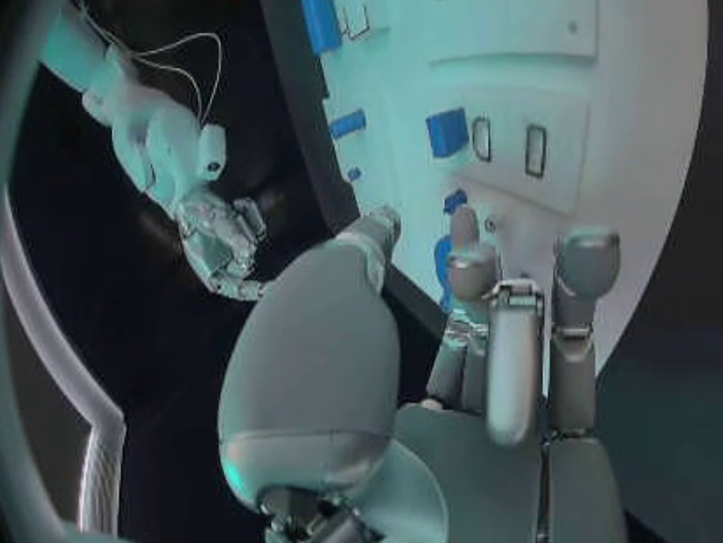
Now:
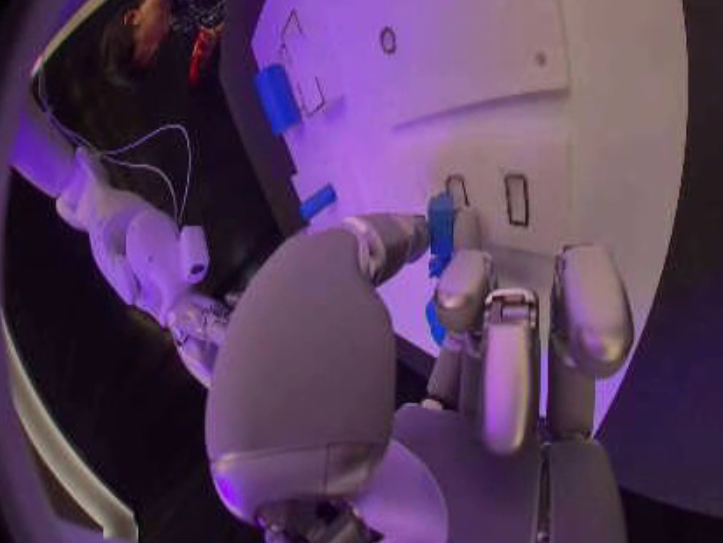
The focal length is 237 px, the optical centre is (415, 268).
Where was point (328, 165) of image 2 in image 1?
[362, 91]
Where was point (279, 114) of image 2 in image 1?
[320, 35]
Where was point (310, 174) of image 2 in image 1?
[343, 97]
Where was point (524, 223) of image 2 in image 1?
[539, 174]
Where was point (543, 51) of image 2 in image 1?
[575, 21]
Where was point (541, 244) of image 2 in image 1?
[552, 198]
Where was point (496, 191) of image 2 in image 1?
[518, 139]
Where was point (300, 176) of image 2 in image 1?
[331, 99]
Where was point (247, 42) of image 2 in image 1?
out of view
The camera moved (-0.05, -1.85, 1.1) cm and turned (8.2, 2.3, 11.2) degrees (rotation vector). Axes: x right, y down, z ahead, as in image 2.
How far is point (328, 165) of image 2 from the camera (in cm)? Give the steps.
Match in image 1: (362, 91)
Lens distortion: too large to triangulate
Depth ≈ 22.9 cm
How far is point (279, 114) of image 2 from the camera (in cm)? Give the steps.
Match in image 1: (320, 35)
Lens distortion: too large to triangulate
Depth ≈ 20.2 cm
